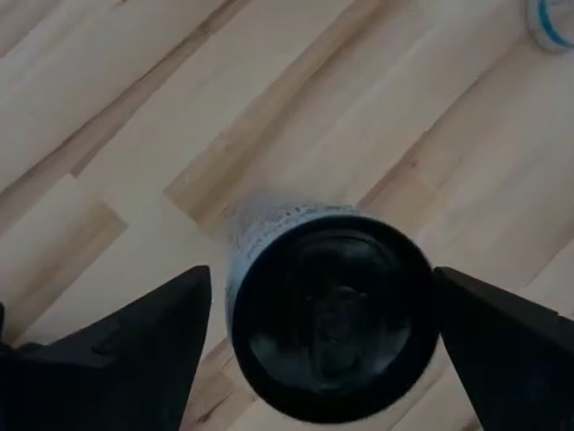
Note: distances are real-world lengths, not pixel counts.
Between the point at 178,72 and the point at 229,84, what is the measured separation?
3.0 centimetres

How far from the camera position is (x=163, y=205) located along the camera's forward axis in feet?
0.78

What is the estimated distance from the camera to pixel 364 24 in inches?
9.61

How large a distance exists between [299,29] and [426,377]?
25.5 cm

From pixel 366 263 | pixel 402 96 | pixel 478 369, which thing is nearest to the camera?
pixel 478 369

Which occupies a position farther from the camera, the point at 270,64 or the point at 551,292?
the point at 551,292

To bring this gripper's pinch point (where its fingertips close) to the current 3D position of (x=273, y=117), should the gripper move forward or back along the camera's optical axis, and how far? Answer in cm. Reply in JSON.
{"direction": "forward", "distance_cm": 13.3}

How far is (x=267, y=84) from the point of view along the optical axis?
9.42 inches

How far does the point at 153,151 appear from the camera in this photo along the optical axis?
0.23 m

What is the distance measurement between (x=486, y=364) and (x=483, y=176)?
21.9 centimetres

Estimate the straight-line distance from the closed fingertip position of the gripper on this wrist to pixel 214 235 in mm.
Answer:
148

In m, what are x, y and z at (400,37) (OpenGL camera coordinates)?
(0.073, 0.115, -0.248)

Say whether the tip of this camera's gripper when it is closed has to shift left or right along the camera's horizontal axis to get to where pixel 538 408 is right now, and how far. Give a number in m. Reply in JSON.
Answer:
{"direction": "right", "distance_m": 0.032}

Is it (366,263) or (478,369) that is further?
(366,263)

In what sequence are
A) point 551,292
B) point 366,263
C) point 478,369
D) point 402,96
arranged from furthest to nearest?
point 551,292
point 402,96
point 366,263
point 478,369

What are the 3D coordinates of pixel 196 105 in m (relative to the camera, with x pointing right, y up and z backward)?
(-0.054, 0.066, -0.235)

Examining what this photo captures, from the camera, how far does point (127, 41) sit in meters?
0.23

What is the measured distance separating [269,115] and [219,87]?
0.03m

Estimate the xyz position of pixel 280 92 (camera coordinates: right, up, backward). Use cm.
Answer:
(-0.4, 7.6, -24.1)

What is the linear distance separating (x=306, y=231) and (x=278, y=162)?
147mm

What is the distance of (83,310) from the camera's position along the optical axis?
0.24 metres

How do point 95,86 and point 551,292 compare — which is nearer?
point 95,86

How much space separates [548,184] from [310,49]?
19.7cm

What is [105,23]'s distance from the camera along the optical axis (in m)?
0.22

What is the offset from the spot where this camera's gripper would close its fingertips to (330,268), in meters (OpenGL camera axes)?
(0.000, 0.006, 0.005)

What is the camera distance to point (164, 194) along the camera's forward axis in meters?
0.24

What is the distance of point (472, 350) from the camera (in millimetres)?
85
